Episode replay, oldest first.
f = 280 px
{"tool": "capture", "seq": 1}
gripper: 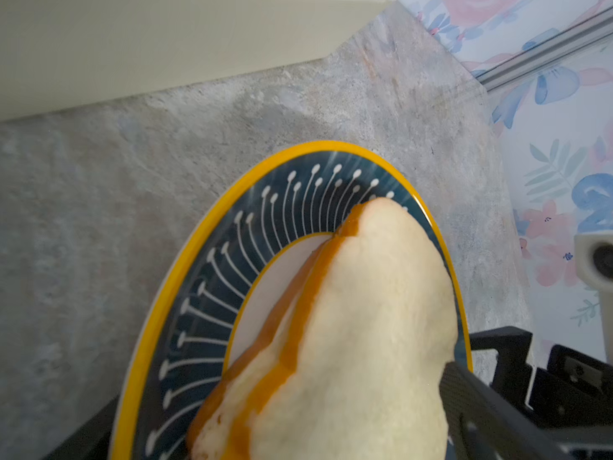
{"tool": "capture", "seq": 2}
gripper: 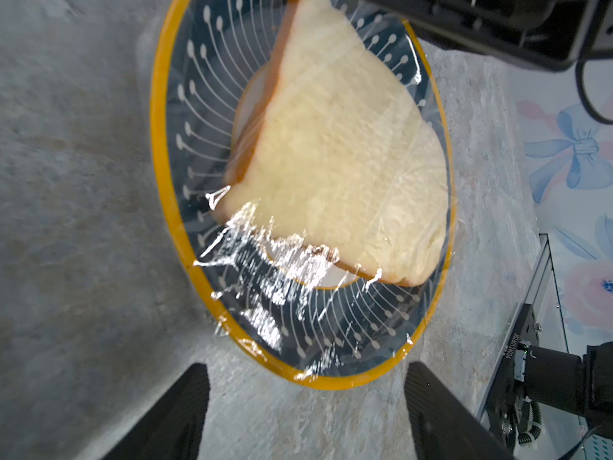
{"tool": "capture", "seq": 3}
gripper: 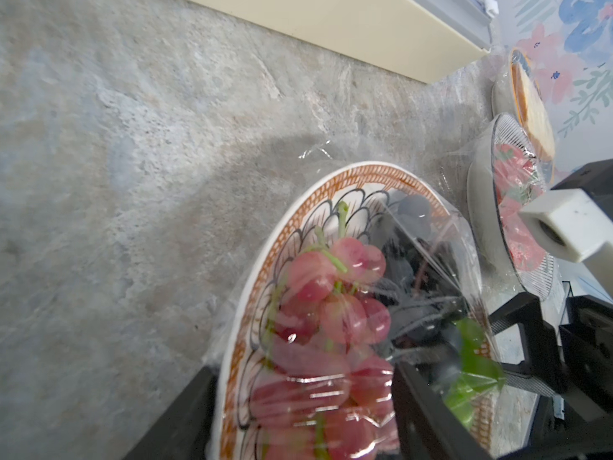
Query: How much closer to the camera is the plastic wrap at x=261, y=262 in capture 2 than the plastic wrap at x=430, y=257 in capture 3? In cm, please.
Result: 5.6 cm
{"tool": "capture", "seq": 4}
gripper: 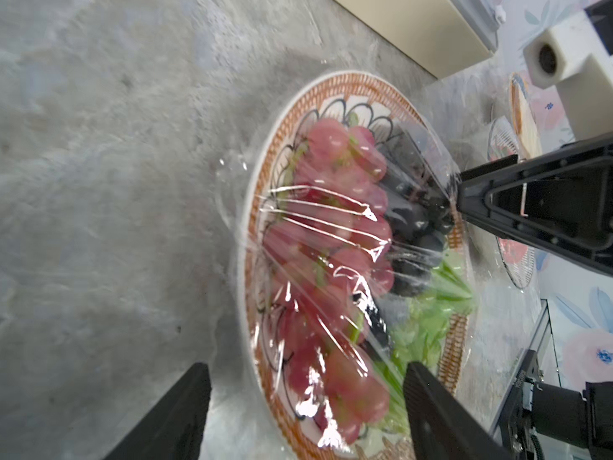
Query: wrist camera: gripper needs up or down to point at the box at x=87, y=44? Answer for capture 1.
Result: up
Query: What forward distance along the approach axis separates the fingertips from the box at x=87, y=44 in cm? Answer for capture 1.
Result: 1.9 cm
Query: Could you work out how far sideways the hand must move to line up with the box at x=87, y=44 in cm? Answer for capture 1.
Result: 5.6 cm to the left
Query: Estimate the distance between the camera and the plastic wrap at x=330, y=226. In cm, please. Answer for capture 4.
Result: 11.4 cm
